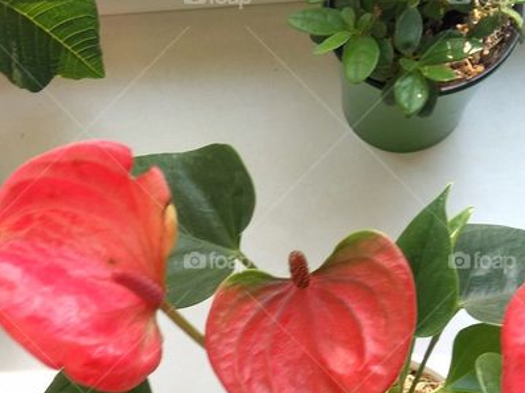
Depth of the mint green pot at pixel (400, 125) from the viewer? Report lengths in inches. 26.1 in.
